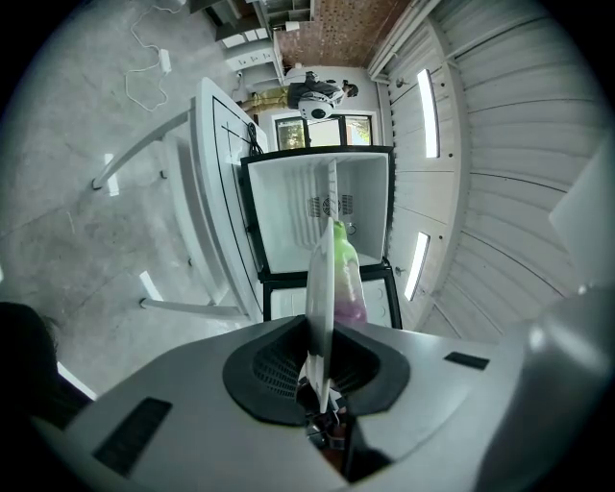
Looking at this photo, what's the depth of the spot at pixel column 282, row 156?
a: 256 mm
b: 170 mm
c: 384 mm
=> c
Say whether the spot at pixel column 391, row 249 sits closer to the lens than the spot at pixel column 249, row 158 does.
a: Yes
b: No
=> b
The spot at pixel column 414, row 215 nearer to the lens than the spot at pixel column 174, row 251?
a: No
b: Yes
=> a
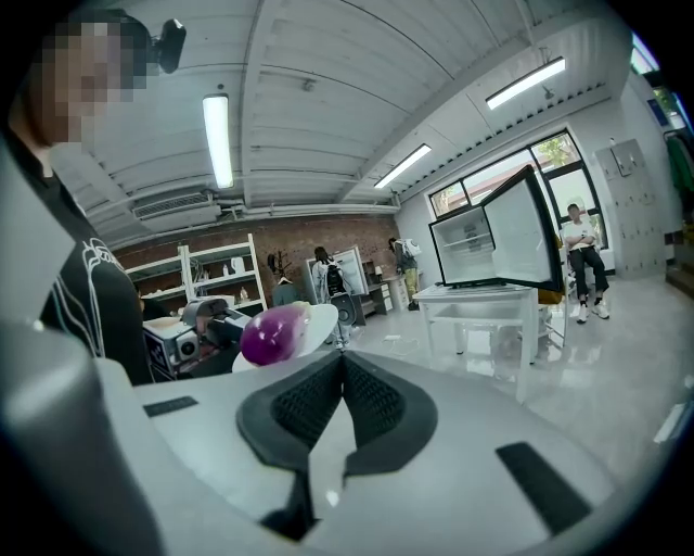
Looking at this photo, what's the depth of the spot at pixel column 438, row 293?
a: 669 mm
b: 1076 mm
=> b
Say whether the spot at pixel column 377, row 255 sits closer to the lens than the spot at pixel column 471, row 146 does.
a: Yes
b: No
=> b
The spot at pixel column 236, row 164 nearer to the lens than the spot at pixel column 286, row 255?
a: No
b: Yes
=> b
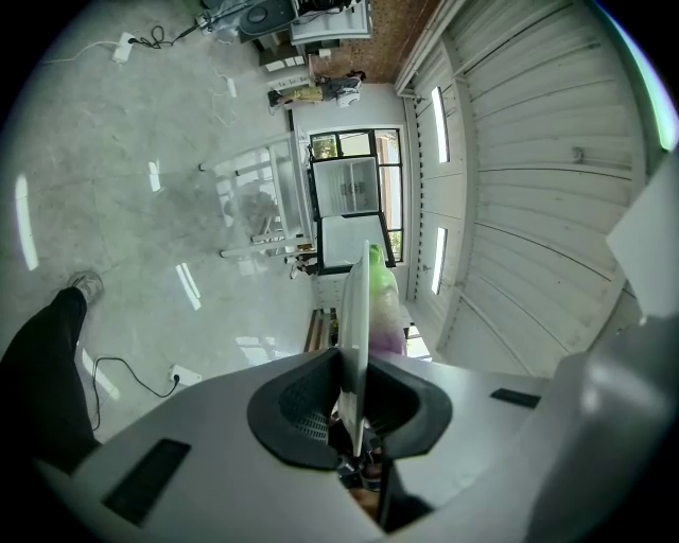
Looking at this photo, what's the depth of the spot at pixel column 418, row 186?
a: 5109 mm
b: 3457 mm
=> b
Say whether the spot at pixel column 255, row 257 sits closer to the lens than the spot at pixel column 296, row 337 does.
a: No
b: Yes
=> b
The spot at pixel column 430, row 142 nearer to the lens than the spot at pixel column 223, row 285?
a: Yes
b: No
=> b
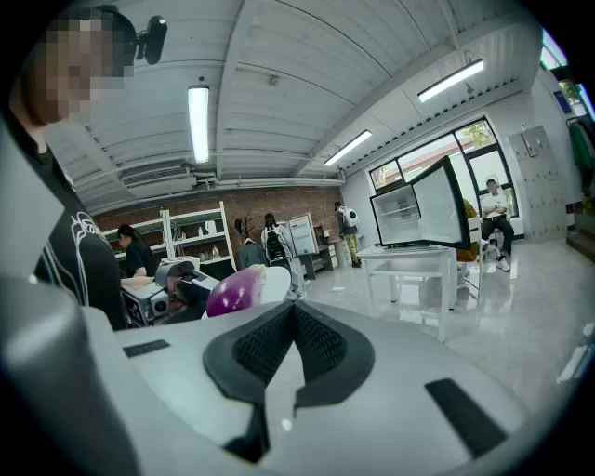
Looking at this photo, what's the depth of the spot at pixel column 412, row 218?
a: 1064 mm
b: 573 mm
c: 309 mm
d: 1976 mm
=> a
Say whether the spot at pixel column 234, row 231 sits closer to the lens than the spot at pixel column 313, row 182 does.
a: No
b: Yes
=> b
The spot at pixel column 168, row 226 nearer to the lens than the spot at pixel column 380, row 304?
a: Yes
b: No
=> b
